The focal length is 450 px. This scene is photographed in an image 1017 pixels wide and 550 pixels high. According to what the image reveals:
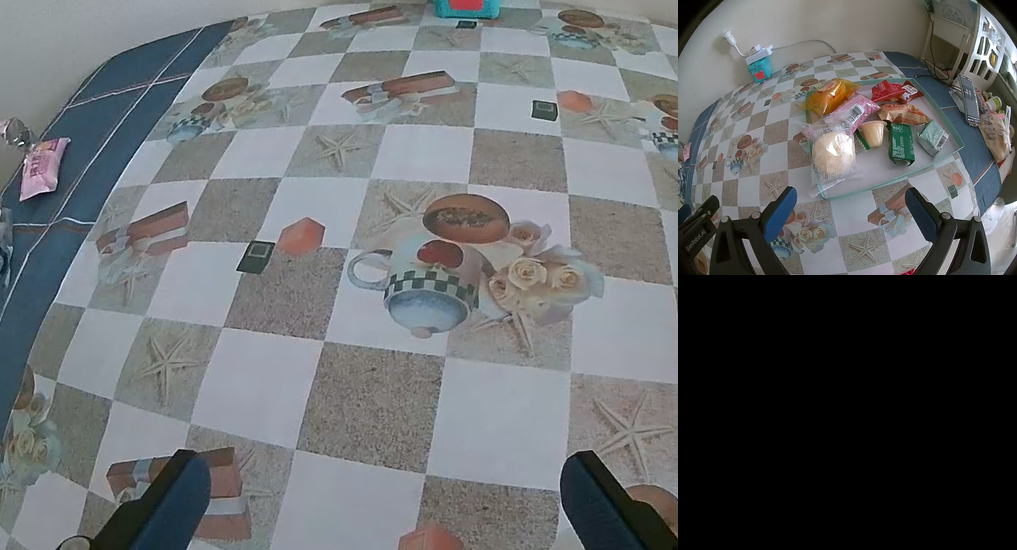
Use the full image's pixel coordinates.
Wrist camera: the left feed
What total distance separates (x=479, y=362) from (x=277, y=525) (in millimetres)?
131

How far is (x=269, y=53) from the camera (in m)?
0.448

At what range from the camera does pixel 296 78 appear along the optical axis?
1.319ft

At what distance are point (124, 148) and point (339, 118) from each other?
0.234 metres

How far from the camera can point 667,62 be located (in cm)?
32.3

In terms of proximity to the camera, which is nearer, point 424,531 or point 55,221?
point 424,531

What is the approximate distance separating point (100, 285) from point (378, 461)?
9.81 inches

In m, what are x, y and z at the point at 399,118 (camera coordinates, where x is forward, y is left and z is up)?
(0.332, -0.045, 0.124)

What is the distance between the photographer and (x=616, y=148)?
27.1 centimetres

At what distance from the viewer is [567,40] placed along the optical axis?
1.190 feet

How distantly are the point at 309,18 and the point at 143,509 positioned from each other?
540 millimetres

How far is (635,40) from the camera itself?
0.352 meters

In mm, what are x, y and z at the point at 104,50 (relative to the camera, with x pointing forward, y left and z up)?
(615, 403, 391)

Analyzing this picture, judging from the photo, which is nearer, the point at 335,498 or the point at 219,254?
the point at 335,498

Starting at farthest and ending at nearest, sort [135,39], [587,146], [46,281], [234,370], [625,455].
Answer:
[135,39] > [46,281] > [587,146] > [234,370] > [625,455]

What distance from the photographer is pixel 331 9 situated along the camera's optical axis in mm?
482

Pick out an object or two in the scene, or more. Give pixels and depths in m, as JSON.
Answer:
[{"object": "table", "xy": [384, 382], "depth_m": 0.219}]

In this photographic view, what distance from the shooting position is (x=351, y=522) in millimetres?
184
